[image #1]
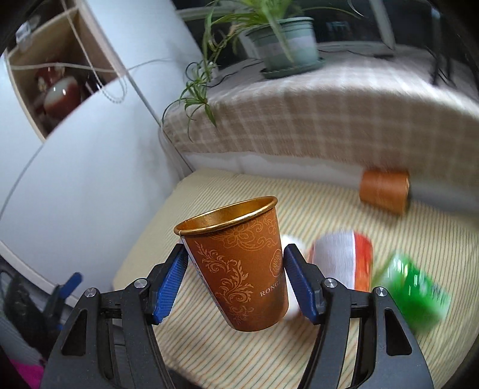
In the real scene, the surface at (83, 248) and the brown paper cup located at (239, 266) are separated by 21 inches, point to point.
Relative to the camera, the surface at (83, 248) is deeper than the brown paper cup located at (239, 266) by 12 inches.
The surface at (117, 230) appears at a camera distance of 18 inches.
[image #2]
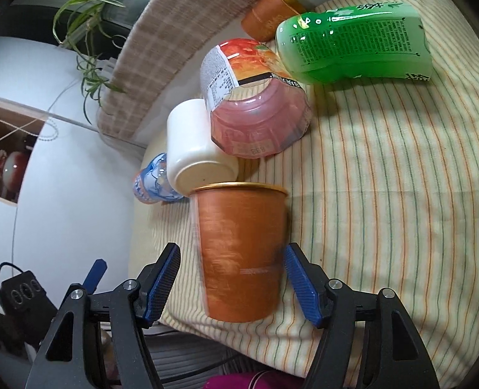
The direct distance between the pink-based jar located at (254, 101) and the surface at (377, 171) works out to 4 inches.
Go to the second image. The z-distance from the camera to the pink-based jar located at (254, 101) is 4 inches.
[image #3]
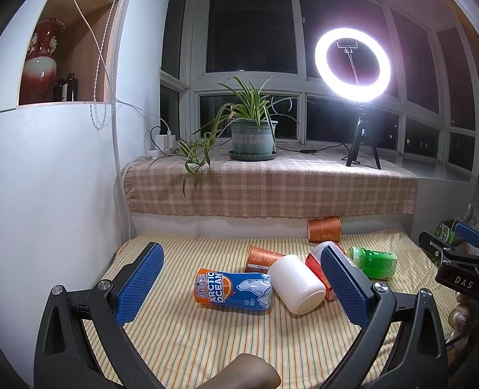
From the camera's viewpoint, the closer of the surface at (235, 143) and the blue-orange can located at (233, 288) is the blue-orange can located at (233, 288).
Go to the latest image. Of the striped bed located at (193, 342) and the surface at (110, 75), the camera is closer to the striped bed located at (193, 342).
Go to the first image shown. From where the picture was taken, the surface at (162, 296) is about 3 inches away.
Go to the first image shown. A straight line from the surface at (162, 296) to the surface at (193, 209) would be 15 inches long.
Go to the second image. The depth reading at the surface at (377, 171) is 4 inches.
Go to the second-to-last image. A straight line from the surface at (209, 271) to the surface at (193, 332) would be 7 inches long.
